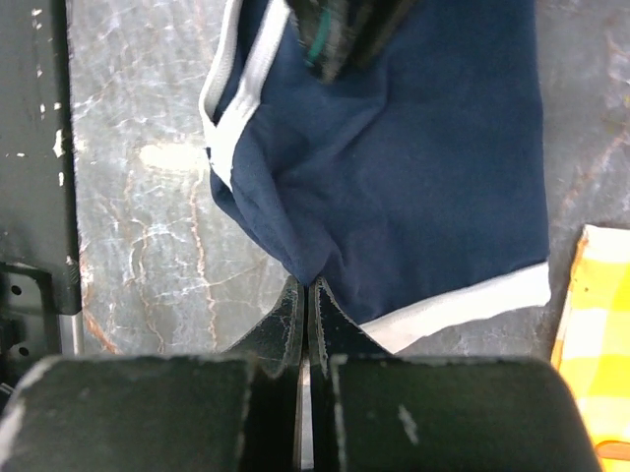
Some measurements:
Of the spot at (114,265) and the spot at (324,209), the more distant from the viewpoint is the spot at (114,265).
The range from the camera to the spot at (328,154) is 16.8cm.
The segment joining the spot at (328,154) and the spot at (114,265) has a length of 13.4cm.
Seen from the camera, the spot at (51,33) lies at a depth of 17.8cm.
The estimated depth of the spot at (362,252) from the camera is 17.4cm.
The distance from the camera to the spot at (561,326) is 18.5cm.
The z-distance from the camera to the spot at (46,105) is 18.8cm.
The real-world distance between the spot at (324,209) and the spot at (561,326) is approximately 12.9cm.
